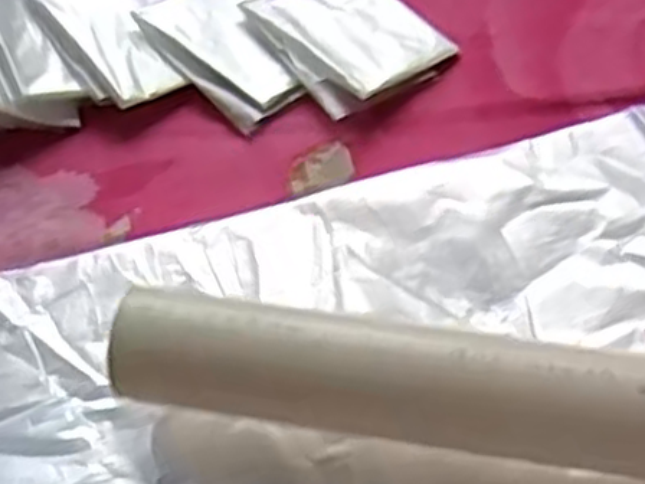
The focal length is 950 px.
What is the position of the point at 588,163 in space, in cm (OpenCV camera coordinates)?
(11.3, -3.3, 40.0)

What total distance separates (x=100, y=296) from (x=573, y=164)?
20.3 centimetres

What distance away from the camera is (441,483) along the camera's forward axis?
31.9 cm

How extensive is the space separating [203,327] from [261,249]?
0.086 meters

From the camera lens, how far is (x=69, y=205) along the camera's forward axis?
416 millimetres

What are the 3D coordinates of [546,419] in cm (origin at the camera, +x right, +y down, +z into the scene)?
(6.8, 5.4, 28.6)

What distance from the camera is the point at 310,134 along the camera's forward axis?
0.430 m

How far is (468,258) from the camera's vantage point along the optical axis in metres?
0.369

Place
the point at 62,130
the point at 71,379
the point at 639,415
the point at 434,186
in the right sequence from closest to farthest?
the point at 639,415 → the point at 71,379 → the point at 434,186 → the point at 62,130

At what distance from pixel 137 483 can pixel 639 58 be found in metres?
0.300

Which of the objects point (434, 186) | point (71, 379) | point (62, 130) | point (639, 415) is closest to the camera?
point (639, 415)

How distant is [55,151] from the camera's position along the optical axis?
0.433 m

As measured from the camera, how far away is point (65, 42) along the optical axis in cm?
44.7

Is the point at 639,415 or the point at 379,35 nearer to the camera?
the point at 639,415

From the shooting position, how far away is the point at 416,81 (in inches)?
17.46

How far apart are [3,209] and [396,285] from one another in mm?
179

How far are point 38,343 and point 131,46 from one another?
0.157 meters

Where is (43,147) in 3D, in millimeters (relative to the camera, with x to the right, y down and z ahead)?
(-126, -43, 435)

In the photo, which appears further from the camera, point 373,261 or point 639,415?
point 373,261

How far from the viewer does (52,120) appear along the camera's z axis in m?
0.435

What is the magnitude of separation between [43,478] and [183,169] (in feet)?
0.497

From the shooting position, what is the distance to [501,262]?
0.367 m

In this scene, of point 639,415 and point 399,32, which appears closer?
point 639,415
